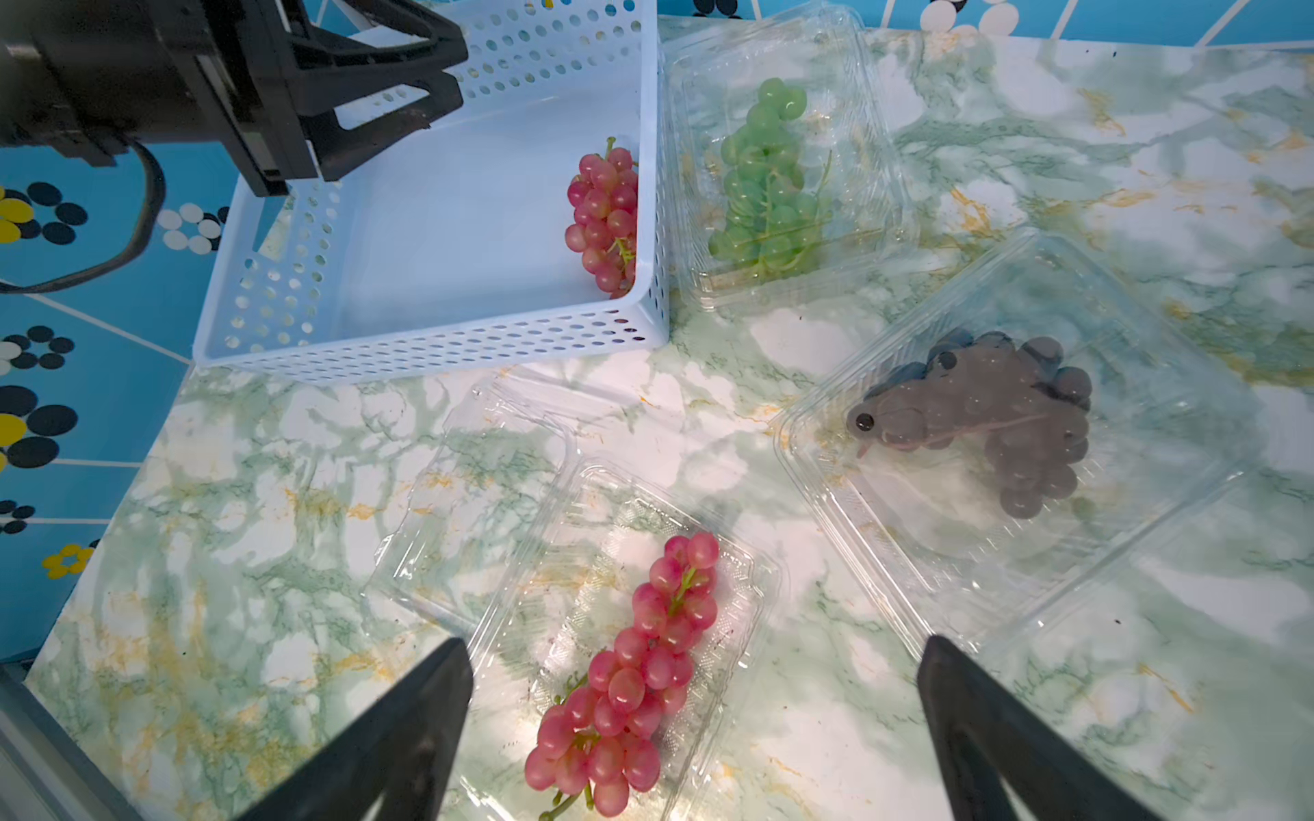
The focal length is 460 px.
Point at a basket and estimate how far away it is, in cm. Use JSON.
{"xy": [408, 269], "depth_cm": 39.9}
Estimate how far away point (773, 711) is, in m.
0.254
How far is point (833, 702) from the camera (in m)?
0.248
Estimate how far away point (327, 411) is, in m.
0.382
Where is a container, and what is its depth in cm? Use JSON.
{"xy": [905, 477], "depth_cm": 26.9}
